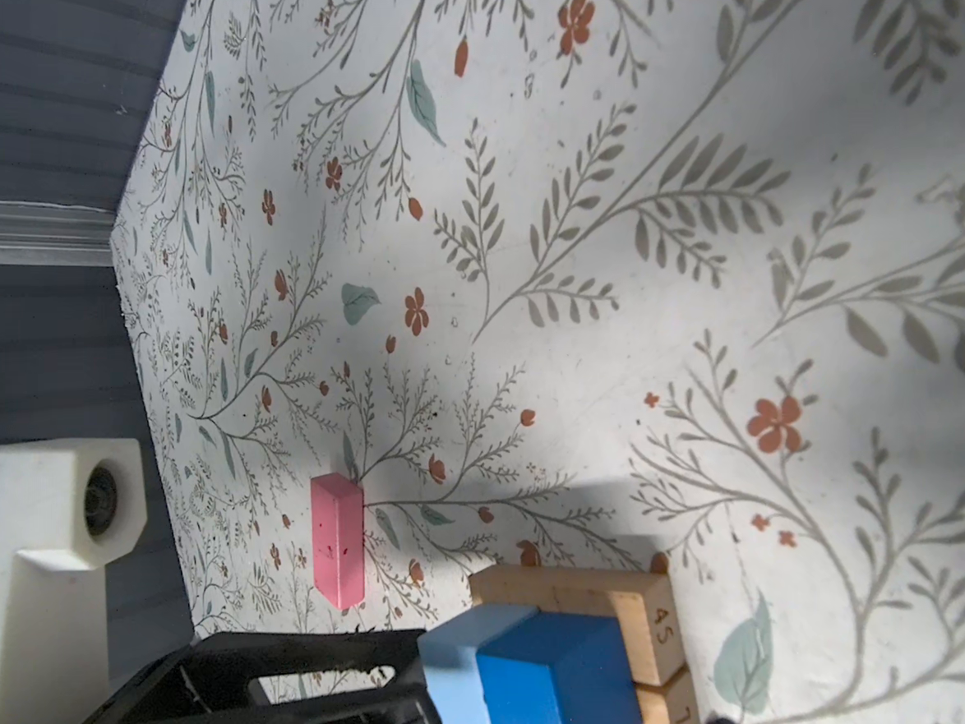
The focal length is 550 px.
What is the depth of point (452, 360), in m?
0.21
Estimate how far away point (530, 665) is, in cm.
14.0
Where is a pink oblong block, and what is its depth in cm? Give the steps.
Location: (336, 494)
Edges: (336, 474), (340, 609)
Size in the image = sqrt((340 - 336)^2 + (609 - 474)^2) = 135 px
Actual size: about 6.6 cm
Depth = focal length * actual size / size in the image = 550 * 6.6 / 135 = 26.9 cm
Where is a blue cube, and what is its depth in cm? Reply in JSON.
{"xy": [556, 668], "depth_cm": 13.6}
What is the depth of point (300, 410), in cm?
31.8
